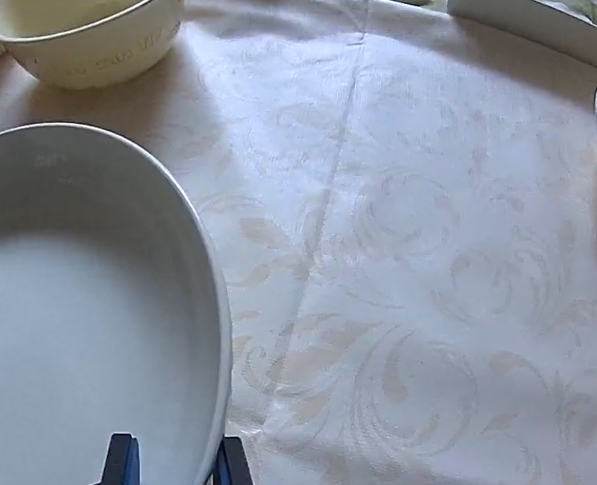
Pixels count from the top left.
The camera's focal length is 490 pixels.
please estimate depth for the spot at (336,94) ~9.7 inches
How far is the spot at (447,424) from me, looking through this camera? ~6.6 inches
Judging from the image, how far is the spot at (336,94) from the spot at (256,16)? ~3.2 inches
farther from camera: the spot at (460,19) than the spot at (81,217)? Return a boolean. true
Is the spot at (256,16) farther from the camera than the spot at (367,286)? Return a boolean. true
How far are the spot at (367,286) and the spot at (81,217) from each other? ~4.3 inches
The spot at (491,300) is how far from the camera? ~7.6 inches
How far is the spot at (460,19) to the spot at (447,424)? ~9.4 inches
